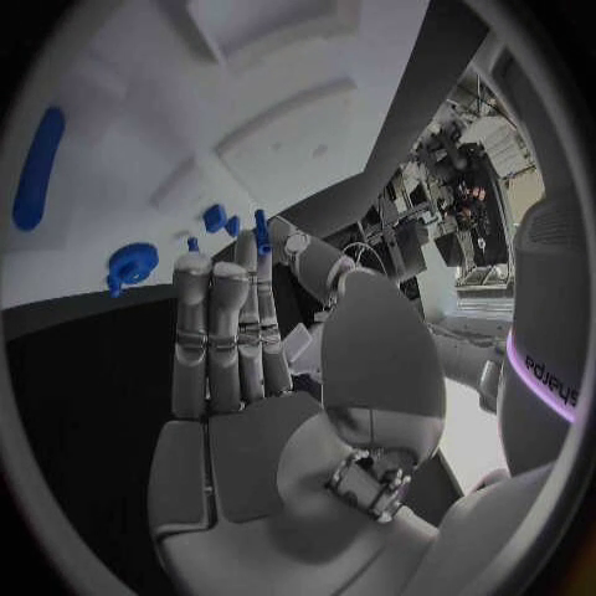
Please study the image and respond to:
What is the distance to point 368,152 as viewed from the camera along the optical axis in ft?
0.592

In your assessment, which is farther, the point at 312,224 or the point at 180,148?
the point at 312,224

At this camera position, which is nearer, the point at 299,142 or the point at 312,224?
the point at 299,142

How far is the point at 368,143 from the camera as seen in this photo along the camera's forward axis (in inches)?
6.33

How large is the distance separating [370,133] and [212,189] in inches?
7.02

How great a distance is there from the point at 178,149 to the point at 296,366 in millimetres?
241

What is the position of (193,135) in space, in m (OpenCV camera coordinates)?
(-0.065, -0.084, 0.078)

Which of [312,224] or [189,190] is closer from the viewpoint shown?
[189,190]

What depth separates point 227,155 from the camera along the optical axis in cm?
10.8

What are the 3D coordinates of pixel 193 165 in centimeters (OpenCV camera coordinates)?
(-7.6, -8.0, 9.9)

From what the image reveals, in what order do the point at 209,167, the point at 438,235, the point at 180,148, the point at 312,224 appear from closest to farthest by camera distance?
the point at 180,148 → the point at 209,167 → the point at 312,224 → the point at 438,235

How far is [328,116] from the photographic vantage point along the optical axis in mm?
107

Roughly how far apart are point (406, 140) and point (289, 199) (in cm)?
19.9

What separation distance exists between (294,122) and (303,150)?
0.038 meters

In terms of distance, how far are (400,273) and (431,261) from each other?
2711 mm

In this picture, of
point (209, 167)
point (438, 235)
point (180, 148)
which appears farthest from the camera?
point (438, 235)

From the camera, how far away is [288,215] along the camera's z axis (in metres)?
0.295

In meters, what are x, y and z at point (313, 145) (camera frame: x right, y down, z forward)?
(0.020, -0.118, 0.137)

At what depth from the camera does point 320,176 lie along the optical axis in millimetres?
203

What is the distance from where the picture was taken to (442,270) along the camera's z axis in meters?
2.684

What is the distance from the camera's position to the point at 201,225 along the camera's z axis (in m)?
0.177

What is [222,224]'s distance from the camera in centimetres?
15.7
